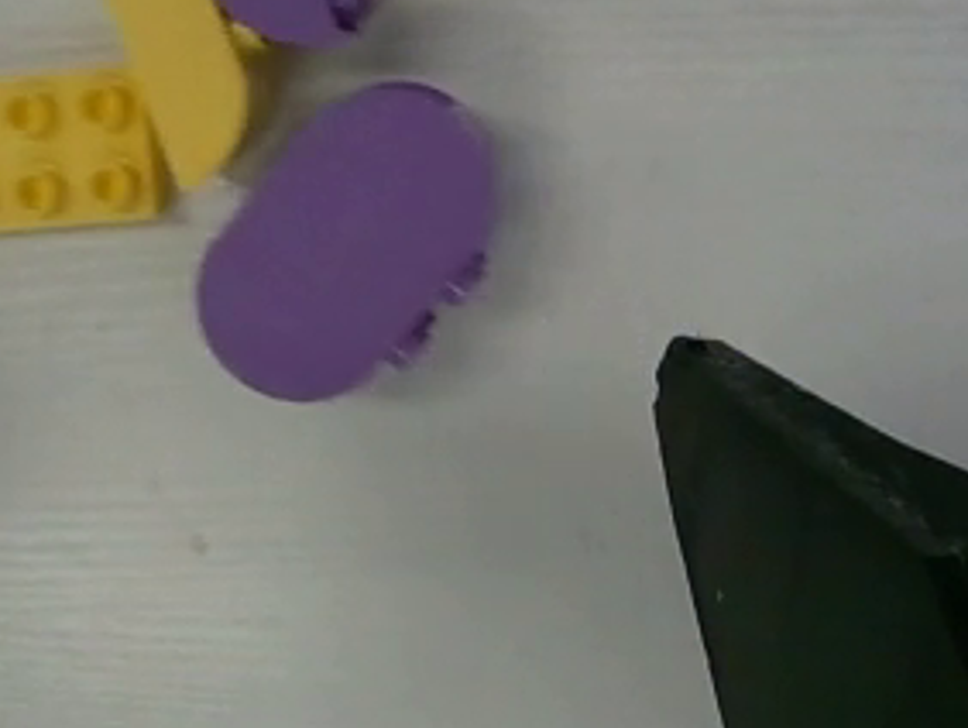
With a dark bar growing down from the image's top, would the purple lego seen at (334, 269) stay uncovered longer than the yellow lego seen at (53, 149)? Yes.
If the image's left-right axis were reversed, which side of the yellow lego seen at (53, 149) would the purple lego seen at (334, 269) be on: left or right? Left.
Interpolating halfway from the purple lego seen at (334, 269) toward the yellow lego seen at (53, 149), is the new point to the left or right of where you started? Left.
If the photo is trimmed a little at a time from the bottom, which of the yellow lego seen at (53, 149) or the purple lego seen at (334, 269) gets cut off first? The purple lego.
